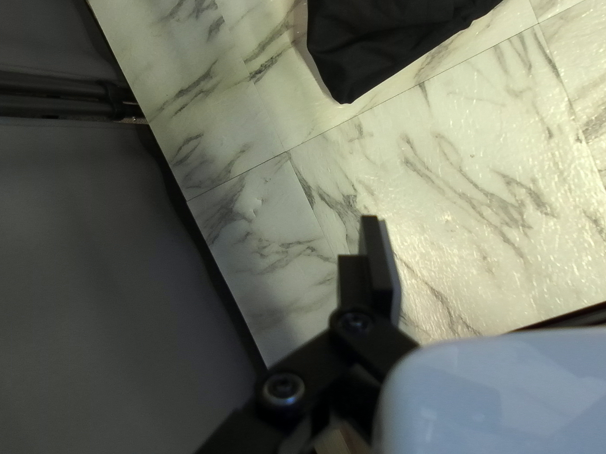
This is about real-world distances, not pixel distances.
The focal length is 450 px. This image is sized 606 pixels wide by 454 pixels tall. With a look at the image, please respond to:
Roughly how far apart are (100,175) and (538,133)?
489mm

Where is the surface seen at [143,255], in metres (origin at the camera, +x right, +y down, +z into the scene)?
(-0.185, 0.034, 0.544)

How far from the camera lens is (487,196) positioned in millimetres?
513

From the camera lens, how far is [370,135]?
53.9 centimetres

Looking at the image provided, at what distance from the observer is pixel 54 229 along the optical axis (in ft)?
1.49

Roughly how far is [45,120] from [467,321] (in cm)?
52.3

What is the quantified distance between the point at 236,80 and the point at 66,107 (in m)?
0.19

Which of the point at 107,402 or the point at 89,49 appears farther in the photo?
the point at 89,49

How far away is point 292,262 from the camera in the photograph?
0.59 meters

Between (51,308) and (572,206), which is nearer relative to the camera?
(51,308)

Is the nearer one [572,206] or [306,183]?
[572,206]

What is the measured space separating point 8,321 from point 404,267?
40.0 centimetres

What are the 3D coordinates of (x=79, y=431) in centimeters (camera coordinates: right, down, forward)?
(-18.3, 16.8, 38.4)

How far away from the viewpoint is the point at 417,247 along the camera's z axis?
1.791ft

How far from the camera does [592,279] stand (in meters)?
0.50

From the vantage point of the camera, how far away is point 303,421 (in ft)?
0.31

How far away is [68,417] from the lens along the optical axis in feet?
1.25
